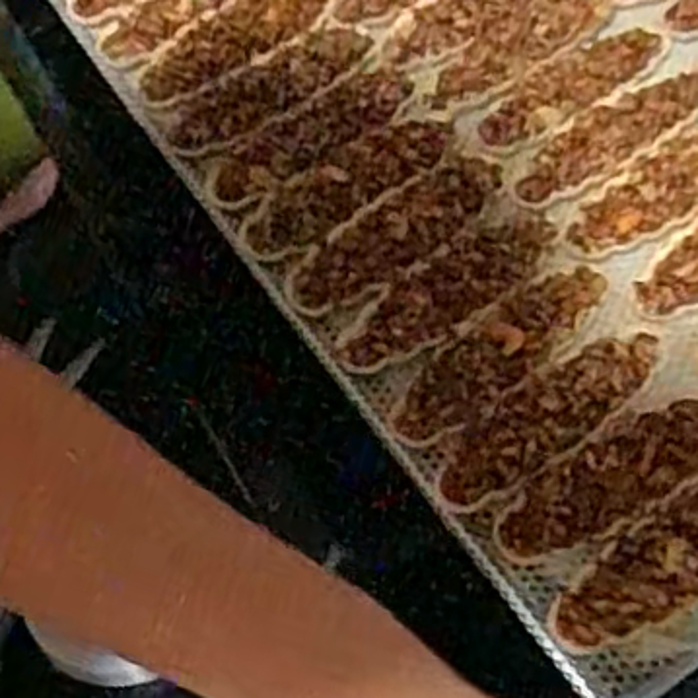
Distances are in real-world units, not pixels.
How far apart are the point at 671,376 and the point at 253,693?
0.20m

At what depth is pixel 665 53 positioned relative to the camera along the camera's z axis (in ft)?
1.76

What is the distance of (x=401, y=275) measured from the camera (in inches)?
18.63

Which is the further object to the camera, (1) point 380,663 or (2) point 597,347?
(2) point 597,347

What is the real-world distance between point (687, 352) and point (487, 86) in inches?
6.21

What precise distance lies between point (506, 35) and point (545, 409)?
201 mm

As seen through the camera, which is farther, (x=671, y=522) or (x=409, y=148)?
(x=409, y=148)

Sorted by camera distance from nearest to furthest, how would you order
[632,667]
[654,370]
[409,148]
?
1. [632,667]
2. [654,370]
3. [409,148]

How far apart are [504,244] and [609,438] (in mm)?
99

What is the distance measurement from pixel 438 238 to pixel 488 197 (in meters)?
0.03

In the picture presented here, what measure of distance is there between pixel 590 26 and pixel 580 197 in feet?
0.33

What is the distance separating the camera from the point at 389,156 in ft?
1.64

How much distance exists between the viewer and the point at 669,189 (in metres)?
0.48

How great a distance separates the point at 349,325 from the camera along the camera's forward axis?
1.523 ft

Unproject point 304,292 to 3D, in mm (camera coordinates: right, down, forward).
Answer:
(-17, -22, 477)

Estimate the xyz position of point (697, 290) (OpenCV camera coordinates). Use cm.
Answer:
(13.6, -2.3, 45.7)

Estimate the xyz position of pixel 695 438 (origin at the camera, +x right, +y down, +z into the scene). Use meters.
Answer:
(0.125, 0.032, 0.420)

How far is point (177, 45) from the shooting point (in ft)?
1.80

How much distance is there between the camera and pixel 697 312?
0.45 metres

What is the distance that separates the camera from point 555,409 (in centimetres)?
42.5

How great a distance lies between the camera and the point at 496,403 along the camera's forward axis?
43.6 cm

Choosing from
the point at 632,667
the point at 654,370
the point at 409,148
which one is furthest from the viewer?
the point at 409,148
